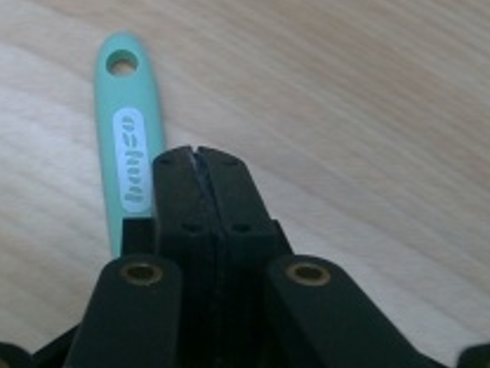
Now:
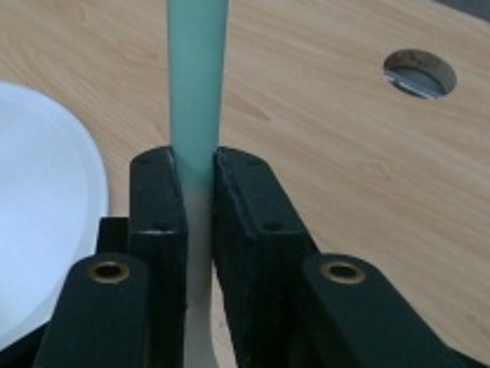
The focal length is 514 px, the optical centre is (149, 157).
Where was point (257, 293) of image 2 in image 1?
on the gripper
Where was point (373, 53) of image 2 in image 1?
out of view
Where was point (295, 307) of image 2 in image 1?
on the gripper
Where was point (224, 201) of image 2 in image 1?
on the gripper
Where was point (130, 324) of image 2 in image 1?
on the gripper
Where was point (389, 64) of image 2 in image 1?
out of view
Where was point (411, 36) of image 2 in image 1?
out of view
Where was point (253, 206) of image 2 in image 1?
on the gripper
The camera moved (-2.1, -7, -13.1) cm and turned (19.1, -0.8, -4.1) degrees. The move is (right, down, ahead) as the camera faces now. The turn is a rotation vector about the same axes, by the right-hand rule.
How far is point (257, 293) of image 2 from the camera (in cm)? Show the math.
In image 1: it moves with the camera, so can't triangulate
Estimated depth ≈ 7.8 cm
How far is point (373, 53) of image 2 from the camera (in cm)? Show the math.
In image 1: out of view, so can't triangulate
Estimated depth ≈ 37.6 cm
